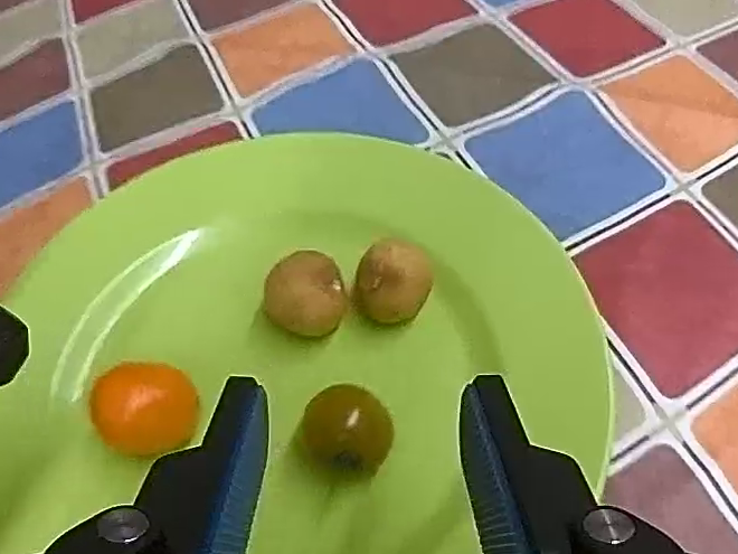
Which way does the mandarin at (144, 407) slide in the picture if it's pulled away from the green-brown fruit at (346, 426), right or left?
Left

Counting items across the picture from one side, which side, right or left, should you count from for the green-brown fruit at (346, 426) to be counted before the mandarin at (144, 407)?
Right

